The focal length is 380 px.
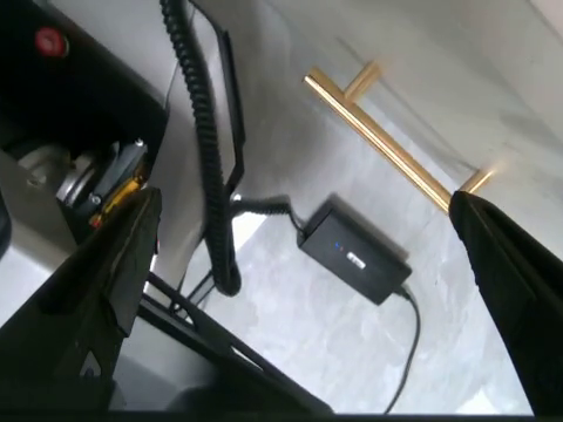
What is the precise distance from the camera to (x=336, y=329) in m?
0.734

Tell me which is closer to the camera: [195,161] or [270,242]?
[195,161]

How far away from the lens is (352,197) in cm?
64.8

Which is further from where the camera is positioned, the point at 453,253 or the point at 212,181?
the point at 453,253

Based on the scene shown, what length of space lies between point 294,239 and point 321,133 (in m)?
0.191

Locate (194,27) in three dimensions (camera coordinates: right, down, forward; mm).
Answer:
(-85, -180, 374)

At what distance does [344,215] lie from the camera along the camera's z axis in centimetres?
65.7

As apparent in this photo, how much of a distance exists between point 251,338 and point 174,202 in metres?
0.415

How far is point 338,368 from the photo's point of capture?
2.527 feet

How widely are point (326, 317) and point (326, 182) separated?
263 mm

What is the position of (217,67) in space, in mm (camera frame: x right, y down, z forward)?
(-65, -147, 390)

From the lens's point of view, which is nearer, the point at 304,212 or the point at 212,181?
the point at 212,181

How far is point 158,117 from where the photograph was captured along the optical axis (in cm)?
40.8

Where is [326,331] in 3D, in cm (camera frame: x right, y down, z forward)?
(8.7, 23.0, 73.8)

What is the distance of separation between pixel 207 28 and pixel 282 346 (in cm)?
59.0

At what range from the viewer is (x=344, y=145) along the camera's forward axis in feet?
2.022

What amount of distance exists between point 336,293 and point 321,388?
239 mm

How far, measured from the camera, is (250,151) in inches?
24.70

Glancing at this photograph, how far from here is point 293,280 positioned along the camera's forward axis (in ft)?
2.307

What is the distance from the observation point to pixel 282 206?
0.658 m

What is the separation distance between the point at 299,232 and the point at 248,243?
0.308ft
